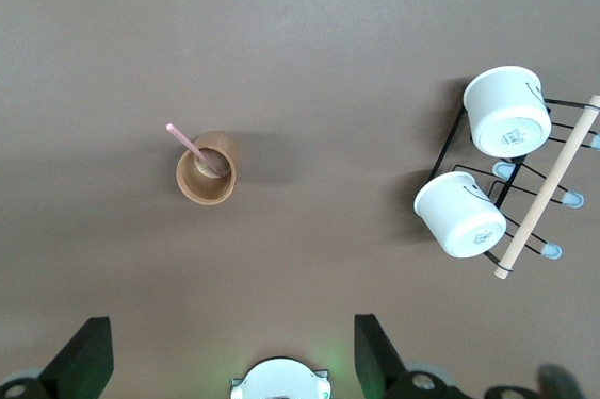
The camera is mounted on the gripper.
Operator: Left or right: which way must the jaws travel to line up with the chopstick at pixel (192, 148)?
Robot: Left, judging by the image.
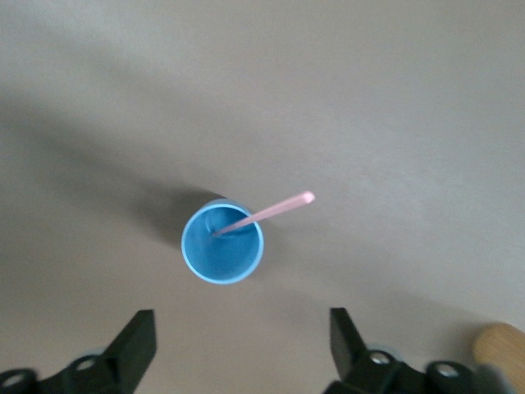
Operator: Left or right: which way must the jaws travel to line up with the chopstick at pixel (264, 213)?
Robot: Right, judging by the image.
